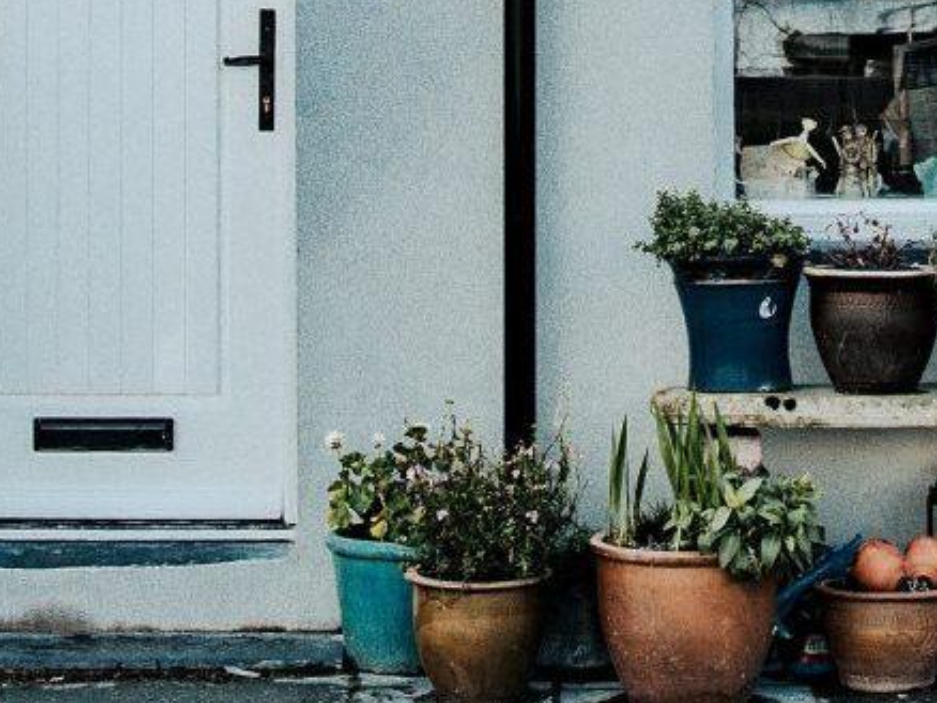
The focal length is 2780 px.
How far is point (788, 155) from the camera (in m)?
8.320
